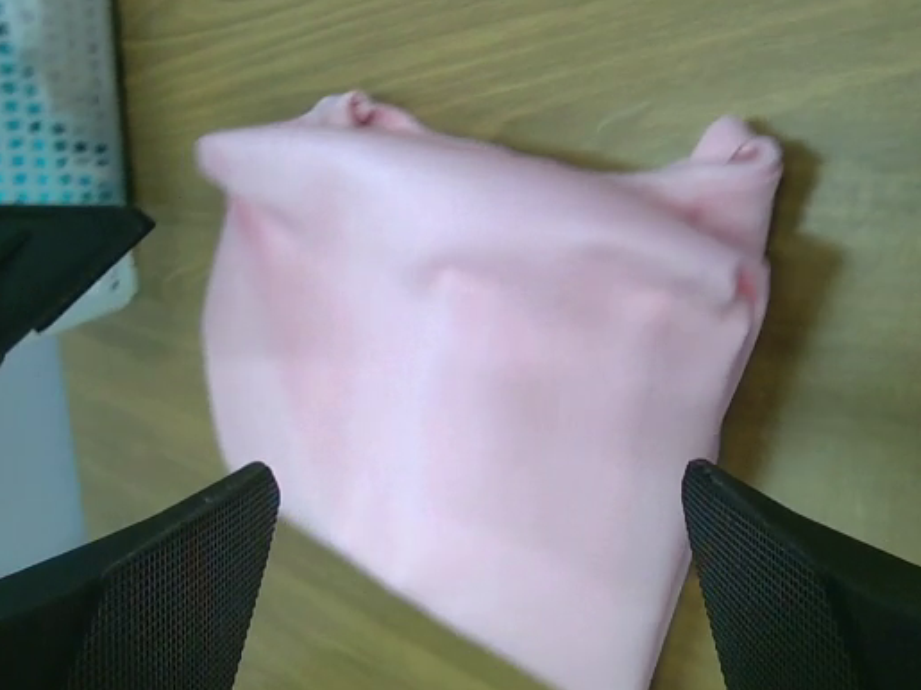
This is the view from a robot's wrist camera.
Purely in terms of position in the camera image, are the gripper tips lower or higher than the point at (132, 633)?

The gripper tips are higher in the camera image.

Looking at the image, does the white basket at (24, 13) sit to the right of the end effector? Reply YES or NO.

NO

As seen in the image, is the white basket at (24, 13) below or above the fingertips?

In the image, the white basket at (24, 13) is above the fingertips.

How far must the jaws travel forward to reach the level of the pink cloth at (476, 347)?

Around 0.092 m forward.

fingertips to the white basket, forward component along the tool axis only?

0.352 m more.

